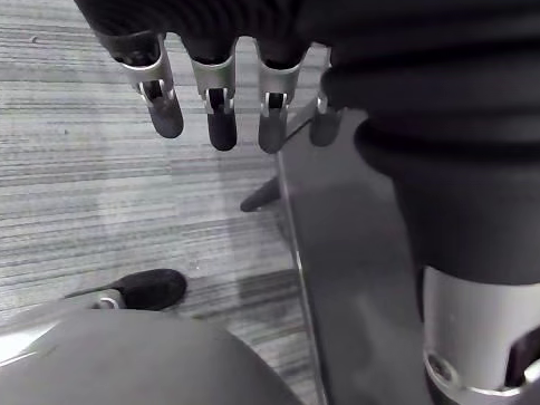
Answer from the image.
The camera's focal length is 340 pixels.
Q1. Give a pixel on the floor, and its distance along the optical axis in centimetres.
A1. column 35, row 146, 53.9 centimeters

Q2. how far away is the spot at column 270, row 22 from the camera in this shot
Use centimetres. Leave out the unit.
A2. 8.0

